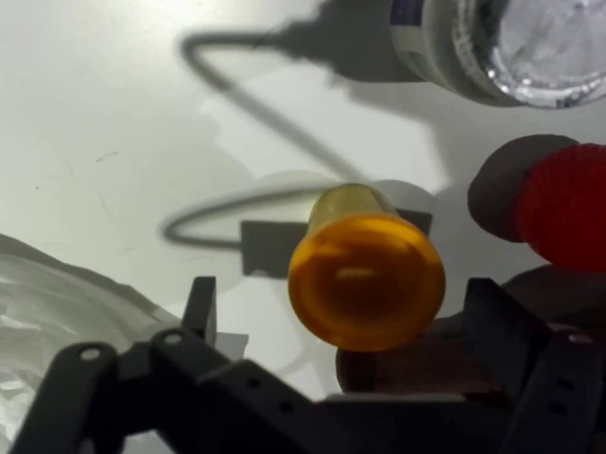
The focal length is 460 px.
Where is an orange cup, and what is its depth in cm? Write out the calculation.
Position in the image: (367, 284)
Opposite edges: (309, 330), (410, 223)
Size in pixels = √((410 - 309)² + (330 - 223)²) = 147 px
Actual size ≈ 5.1 cm
Distance = focal length × actual size / size in pixels = 460 × 5.1 / 147 = 16.0 cm
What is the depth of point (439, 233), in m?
0.202
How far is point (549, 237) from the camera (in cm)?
16.2
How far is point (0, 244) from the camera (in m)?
0.228
